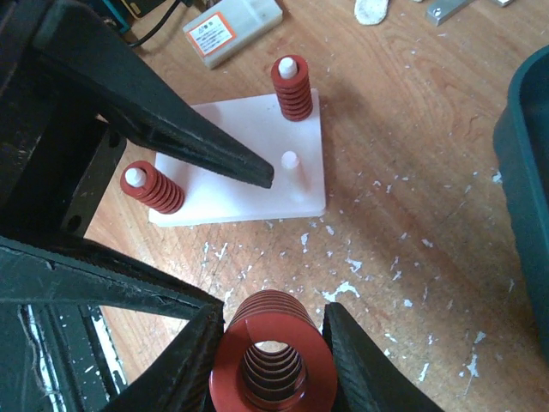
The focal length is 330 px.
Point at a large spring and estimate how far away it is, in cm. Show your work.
Location: (292, 378)
Edges: (218, 351), (329, 351)
Size in the image = 329 - 218 = 111 px
Real size ~ 2.6 cm
Depth = focal length * real size / size in the image = 330 * 2.6 / 111 = 7.7 cm
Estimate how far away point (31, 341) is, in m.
0.30
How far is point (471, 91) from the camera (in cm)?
29.2
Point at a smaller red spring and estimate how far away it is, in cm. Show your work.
Location: (159, 193)
Edges: (144, 203), (161, 172)
Size in the image = sqrt((161 - 144)**2 + (203 - 172)**2) = 35 px
Real size ~ 2.8 cm
Depth = focal length * real size / size in the image = 330 * 2.8 / 35 = 26.4 cm
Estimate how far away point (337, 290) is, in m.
0.26
